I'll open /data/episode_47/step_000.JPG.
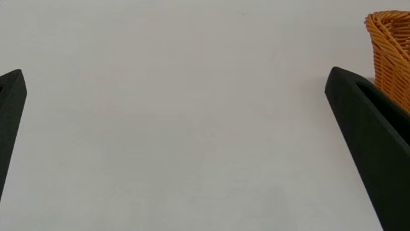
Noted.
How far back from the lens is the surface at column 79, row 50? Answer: Somewhere near 0.481 m.
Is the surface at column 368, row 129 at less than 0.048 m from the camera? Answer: Nope.
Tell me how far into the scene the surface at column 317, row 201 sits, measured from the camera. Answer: The surface at column 317, row 201 sits about 0.372 m away.
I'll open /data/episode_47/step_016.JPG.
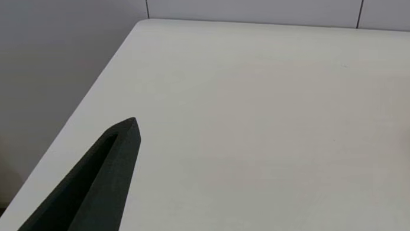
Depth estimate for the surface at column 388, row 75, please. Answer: Looks like 0.562 m.
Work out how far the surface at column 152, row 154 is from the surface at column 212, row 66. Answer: Approximately 0.204 m.
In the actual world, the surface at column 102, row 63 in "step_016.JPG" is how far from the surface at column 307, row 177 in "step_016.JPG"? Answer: About 0.547 m, straight-line.
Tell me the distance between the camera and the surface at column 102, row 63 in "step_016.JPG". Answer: 0.810 m.
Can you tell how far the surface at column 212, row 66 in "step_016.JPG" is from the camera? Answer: The surface at column 212, row 66 in "step_016.JPG" sits about 0.584 m away.
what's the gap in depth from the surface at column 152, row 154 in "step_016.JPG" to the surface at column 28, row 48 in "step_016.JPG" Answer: 0.382 m behind.
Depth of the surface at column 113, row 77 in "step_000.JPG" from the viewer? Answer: 0.452 m from the camera.
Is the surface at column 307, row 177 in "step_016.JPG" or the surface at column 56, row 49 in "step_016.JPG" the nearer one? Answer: The closer one is the surface at column 307, row 177 in "step_016.JPG".
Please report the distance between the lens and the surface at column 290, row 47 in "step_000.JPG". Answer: That's 0.554 m.
